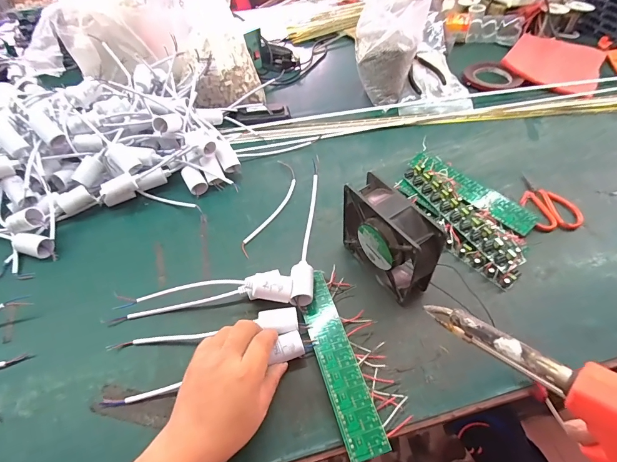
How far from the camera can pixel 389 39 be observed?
641mm

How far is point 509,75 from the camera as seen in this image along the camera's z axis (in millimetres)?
764

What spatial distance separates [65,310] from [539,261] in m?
0.606

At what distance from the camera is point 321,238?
1.604 ft

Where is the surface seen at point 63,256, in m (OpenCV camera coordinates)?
(-0.339, 0.036, 0.481)

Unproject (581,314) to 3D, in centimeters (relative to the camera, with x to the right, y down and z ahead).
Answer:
(32.7, 10.0, 41.8)

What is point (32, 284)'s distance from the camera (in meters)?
0.454

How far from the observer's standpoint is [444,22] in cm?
84.6

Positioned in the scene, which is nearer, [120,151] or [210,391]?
[210,391]

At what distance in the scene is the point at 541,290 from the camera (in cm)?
43.9

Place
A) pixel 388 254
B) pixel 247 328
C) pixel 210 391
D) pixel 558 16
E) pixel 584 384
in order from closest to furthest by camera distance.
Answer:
pixel 584 384, pixel 210 391, pixel 247 328, pixel 388 254, pixel 558 16

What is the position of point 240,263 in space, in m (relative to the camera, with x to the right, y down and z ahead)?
(-0.092, 0.044, 0.468)

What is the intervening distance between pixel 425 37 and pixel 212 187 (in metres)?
0.673

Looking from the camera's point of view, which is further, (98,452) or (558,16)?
(558,16)

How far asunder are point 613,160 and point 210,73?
0.713 meters

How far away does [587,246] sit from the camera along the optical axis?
46.7 centimetres

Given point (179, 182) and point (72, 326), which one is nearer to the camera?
point (72, 326)

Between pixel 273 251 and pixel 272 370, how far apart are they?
0.172 meters

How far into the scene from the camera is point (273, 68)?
82.3cm

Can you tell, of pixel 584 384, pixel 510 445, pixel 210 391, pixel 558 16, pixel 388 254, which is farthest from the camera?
pixel 558 16

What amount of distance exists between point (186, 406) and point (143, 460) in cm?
4.9

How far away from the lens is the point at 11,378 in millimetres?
379

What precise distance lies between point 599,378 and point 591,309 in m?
0.275
